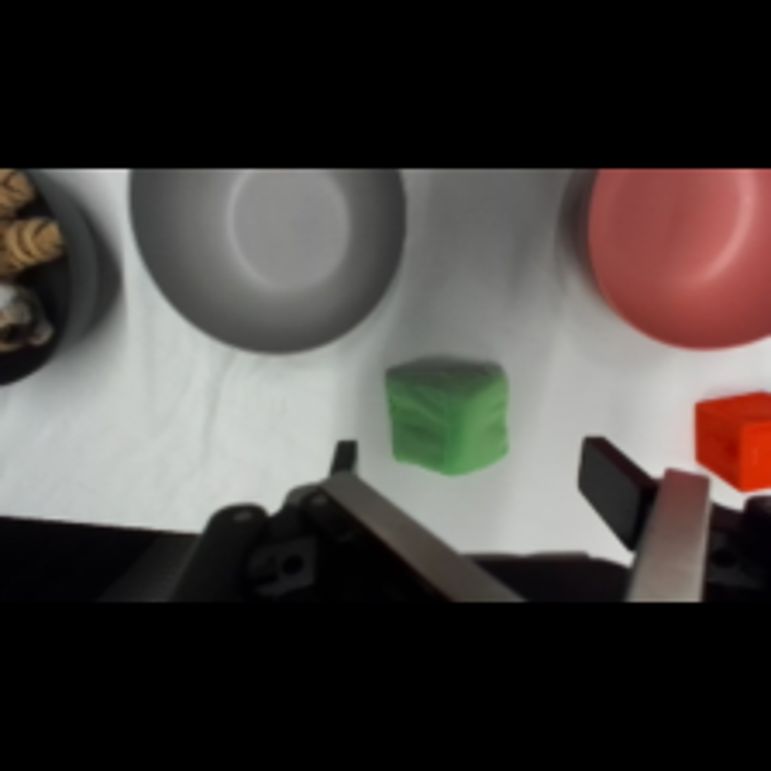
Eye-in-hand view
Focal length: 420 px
Give the green triangle's coordinates in the camera frame, in cm, with axes x forward, y right, z up.
=> (31.6, 4.7, -1.8)
